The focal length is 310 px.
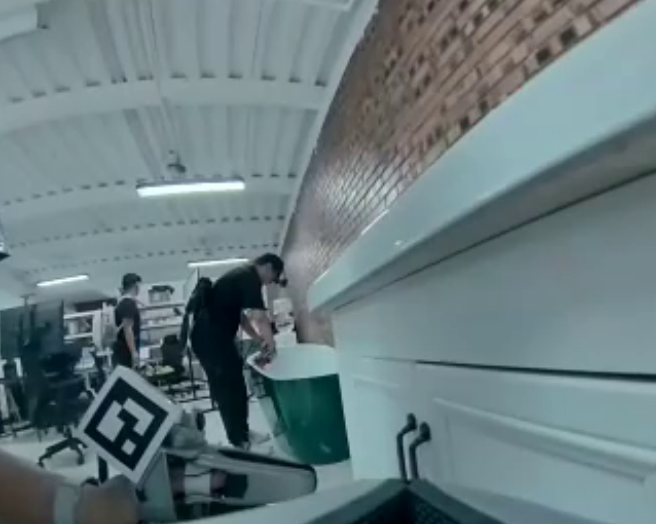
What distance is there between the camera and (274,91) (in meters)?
2.675

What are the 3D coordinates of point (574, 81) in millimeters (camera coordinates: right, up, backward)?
(93, 80, -96)

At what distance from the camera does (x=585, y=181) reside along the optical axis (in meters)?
0.114

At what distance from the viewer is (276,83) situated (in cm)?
266.9

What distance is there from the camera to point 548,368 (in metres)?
0.144

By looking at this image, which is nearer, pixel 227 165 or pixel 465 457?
pixel 465 457

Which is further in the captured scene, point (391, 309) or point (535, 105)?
point (391, 309)

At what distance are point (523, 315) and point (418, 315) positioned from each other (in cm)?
14.1

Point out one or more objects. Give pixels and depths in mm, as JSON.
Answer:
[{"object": "handles", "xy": [416, 442], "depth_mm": 277}]

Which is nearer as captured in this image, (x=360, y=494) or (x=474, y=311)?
(x=360, y=494)

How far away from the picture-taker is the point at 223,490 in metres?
0.209

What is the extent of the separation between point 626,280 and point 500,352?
0.103 metres

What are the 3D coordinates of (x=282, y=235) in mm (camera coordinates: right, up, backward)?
(-738, 438, -5263)

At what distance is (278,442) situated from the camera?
1.913 m

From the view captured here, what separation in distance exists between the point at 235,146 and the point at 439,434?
3739 millimetres

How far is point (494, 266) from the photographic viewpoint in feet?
0.637

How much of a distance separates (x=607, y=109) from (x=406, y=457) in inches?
14.46

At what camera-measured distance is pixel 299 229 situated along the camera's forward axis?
380.5 centimetres
